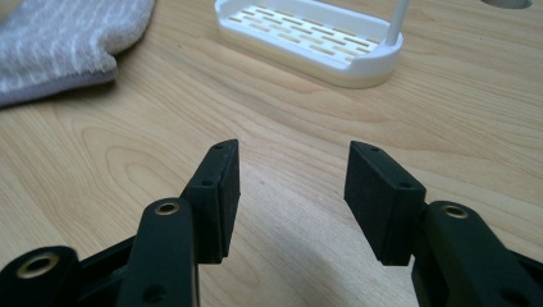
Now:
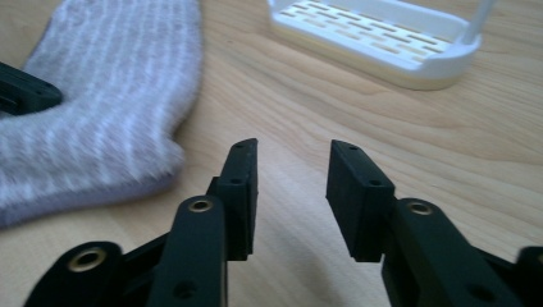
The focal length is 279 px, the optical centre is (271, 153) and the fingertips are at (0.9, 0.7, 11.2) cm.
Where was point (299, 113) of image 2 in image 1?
[238, 112]
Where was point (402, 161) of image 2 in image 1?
[329, 153]
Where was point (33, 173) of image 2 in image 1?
out of view
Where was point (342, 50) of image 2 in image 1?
[283, 52]
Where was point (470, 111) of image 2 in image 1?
[395, 106]
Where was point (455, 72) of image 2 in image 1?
[382, 70]
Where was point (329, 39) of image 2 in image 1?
[272, 42]
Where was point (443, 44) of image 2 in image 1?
[374, 45]
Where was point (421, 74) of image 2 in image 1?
[351, 73]
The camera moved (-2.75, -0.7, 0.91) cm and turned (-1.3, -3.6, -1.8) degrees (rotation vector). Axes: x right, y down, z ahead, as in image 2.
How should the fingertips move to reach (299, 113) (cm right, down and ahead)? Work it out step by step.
In image 1: (238, 112)
Lens distortion: small
Without the rotation = (238, 112) rotated by (1.3, 3.6, 1.8) degrees = (257, 105)
Shift in x = 257 - 299 = -42 px
Pixels from centre = 257 - 271 = -14 px
Depth = (focal length × move right - pixels from centre × move ahead) / shift = (279 × (-2.75) - (-14) × 0.91) / (-42) = (-767.25 - (-12.74)) / (-42) = -754.51 / (-42) = 18.0 cm
Right of the camera = (x - centre x) × depth / focal length = (299 - 271) × 18.0 / 279 = 1.8 cm
Down from the camera = (y - centre y) × depth / focal length = (113 - 153) × 18.0 / 279 = -2.6 cm
From the fingertips = (right, down, depth) - fingertips = (1.8, -2.6, 18.0) - (0.9, 0.7, 11.2) = (0.9, -3.3, 6.8) cm
Would the fingertips close on that exact spot? no
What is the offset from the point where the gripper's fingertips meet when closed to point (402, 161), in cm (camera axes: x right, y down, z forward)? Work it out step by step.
In image 1: (329, 153)
Lens distortion: small
Without the rotation = (329, 153) rotated by (1.3, 3.6, 1.8) degrees = (348, 149)
Shift in x = 348 - 402 = -54 px
Pixels from centre = 348 - 271 = 77 px
Depth = (focal length × move right - pixels from centre × move ahead) / shift = (279 × (-2.75) - 77 × 0.91) / (-54) = (-767.25 - 70.07) / (-54) = -837.32 / (-54) = 15.5 cm
Right of the camera = (x - centre x) × depth / focal length = (402 - 271) × 15.5 / 279 = 7.3 cm
Down from the camera = (y - centre y) × depth / focal length = (161 - 153) × 15.5 / 279 = 0.4 cm
From the fingertips = (right, down, depth) - fingertips = (7.3, 0.4, 15.5) - (0.9, 0.7, 11.2) = (6.4, -0.3, 4.3) cm
Would the fingertips close on that exact spot? no
